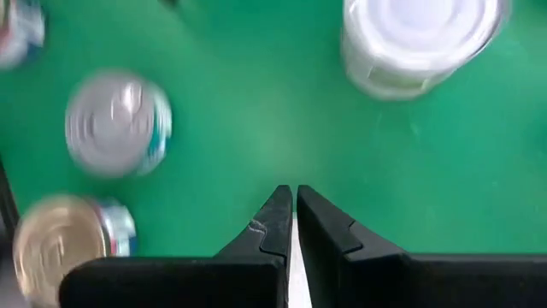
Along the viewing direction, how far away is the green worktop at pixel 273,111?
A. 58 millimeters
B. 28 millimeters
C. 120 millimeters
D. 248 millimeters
D
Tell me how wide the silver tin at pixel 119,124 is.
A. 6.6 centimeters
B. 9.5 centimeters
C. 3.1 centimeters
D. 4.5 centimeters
B
